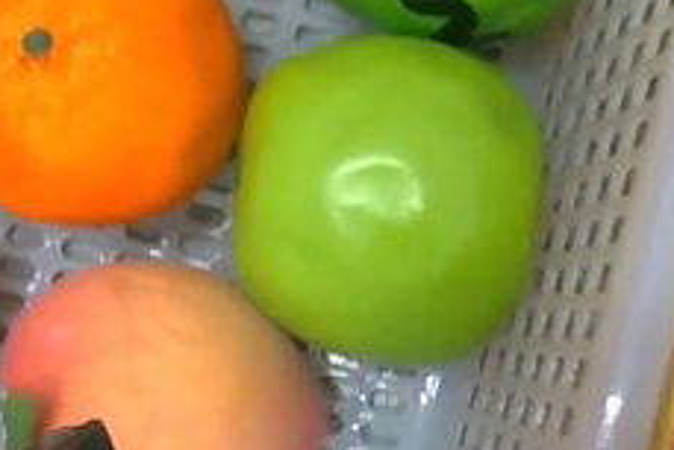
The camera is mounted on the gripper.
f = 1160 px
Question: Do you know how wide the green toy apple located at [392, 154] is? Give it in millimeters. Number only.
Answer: 70

